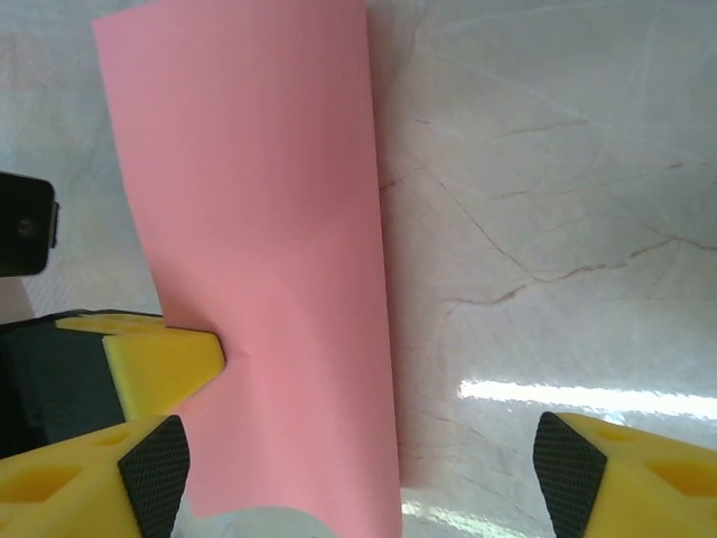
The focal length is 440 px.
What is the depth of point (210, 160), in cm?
15.3
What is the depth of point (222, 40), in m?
0.14
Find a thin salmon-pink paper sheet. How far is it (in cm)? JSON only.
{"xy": [240, 98], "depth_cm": 14.4}
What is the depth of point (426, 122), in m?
0.14
